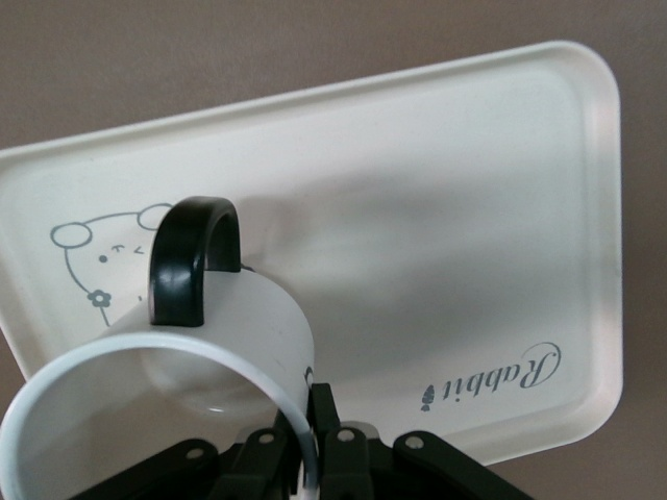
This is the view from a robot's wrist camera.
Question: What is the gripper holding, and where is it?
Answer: A white mug, above the tray

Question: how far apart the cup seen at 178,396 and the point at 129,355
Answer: 3.6 centimetres

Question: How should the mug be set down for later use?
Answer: Gently, upright on its base

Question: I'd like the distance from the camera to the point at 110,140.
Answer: 18.0 centimetres

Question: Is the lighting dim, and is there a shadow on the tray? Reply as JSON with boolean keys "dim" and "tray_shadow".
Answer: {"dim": true, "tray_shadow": true}

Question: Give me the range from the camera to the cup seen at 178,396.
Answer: 20.0 centimetres

